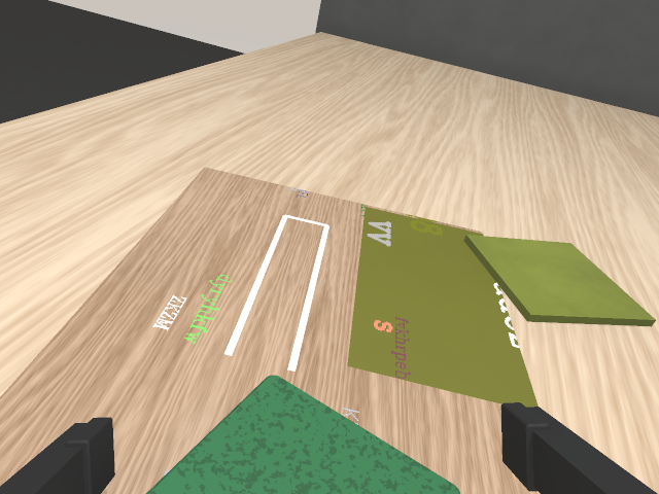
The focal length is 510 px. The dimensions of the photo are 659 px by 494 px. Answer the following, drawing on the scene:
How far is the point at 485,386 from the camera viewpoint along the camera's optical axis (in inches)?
9.39

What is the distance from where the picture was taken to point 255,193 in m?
0.36

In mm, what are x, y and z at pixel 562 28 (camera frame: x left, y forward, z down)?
(-416, 927, -391)

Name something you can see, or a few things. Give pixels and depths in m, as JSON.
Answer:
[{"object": "tile", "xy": [555, 283], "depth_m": 0.326}]

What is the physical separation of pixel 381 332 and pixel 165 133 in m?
0.27

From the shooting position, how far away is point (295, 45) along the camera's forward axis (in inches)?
33.98

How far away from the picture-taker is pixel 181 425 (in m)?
0.18

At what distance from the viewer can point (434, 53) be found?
1.00 m

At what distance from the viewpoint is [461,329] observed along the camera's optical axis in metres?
0.27

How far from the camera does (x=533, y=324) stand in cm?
29.1

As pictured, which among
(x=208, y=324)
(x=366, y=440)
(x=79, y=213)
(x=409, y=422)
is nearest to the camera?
(x=366, y=440)

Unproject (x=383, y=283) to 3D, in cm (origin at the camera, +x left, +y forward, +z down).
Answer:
(-3.1, 29.4, 2.1)

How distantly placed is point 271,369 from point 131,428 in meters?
0.06

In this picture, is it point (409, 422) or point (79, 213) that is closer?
point (409, 422)

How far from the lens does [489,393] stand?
0.23 meters

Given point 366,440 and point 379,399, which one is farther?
point 379,399

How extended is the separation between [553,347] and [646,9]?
2.830 ft

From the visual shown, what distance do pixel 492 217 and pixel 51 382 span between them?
0.33m
